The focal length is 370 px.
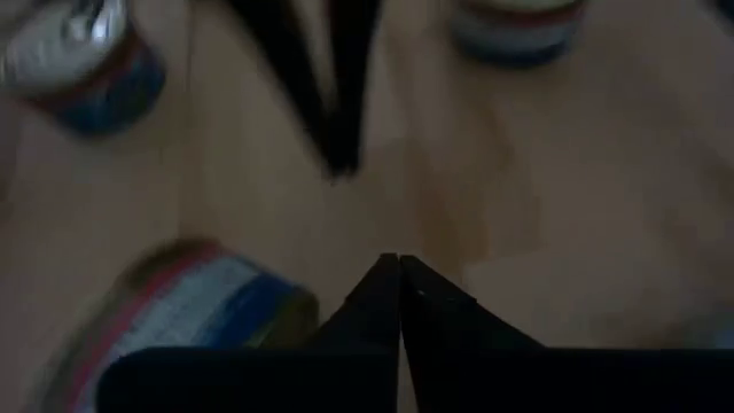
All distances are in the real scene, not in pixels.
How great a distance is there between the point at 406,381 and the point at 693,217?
153mm

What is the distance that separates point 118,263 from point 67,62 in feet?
0.397

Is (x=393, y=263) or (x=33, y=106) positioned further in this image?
(x=33, y=106)

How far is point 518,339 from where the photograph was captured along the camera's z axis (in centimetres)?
6.1

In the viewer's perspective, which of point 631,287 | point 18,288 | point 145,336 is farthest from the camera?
point 18,288

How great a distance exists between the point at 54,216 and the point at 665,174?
1.090 ft

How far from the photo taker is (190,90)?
0.247 metres

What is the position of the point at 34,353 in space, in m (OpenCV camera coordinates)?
(-0.161, 0.070, 0.177)

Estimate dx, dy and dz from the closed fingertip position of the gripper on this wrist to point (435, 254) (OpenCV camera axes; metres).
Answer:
(0.021, 0.002, 0.068)

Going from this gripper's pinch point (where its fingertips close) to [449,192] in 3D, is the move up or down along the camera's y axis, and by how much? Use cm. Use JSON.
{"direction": "up", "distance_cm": 2.8}

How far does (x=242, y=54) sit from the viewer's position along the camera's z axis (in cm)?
25.8

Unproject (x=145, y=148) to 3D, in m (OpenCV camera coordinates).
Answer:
(-0.139, -0.038, 0.229)

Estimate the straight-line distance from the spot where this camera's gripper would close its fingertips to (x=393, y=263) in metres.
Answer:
0.013

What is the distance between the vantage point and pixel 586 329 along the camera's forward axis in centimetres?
15.5

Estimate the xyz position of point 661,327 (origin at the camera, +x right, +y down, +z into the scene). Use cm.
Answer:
(12.1, 4.9, 15.2)

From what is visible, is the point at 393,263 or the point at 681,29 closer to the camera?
the point at 393,263

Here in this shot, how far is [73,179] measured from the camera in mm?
224

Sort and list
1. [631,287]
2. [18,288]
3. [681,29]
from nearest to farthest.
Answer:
[631,287], [18,288], [681,29]

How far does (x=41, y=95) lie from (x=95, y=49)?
3.8 cm

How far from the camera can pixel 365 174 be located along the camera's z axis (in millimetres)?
202

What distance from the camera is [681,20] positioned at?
22.6 cm

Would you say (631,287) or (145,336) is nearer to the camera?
(145,336)

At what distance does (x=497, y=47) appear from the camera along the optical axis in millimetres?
209

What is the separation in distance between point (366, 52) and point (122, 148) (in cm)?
20.0

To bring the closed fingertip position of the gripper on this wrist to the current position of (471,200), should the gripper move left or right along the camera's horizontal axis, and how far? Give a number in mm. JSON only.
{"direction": "right", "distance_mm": 42}

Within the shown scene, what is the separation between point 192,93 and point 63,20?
8.4 cm

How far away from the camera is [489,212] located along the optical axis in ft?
0.604
